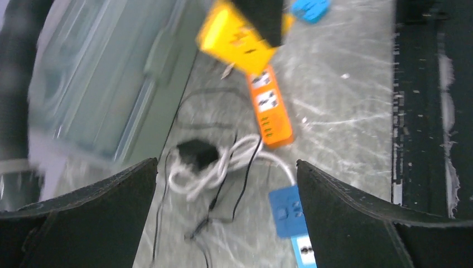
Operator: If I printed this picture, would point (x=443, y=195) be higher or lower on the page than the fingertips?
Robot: Point (x=443, y=195) is lower in the picture.
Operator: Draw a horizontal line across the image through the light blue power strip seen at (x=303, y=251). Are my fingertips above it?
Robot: Yes.
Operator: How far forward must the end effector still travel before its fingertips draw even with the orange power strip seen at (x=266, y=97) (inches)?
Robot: About 9.5 in, forward only.
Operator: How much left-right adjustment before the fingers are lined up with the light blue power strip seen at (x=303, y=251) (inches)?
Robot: Estimate: 3.9 in to the right.
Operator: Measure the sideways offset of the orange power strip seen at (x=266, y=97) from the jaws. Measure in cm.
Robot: Close to 5.9 cm to the right.
